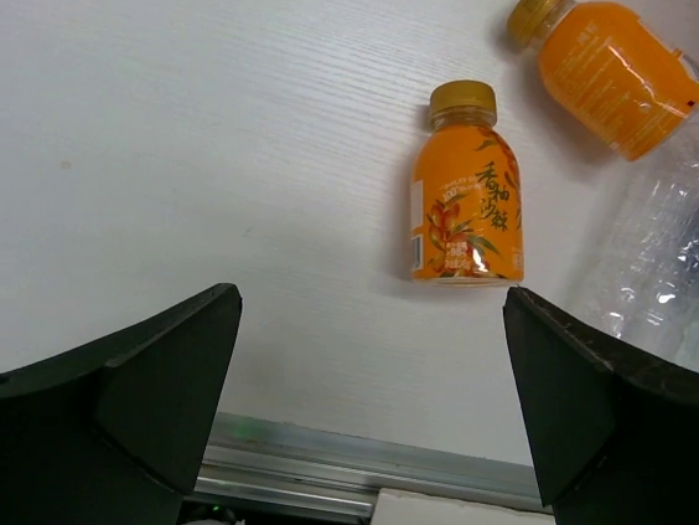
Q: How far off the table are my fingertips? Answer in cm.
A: 16.2
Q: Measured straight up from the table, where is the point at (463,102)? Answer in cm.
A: 4.1
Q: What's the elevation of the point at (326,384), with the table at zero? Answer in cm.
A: 0.0
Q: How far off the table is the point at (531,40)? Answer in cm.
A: 2.3
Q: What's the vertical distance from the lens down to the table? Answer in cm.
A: 30.9
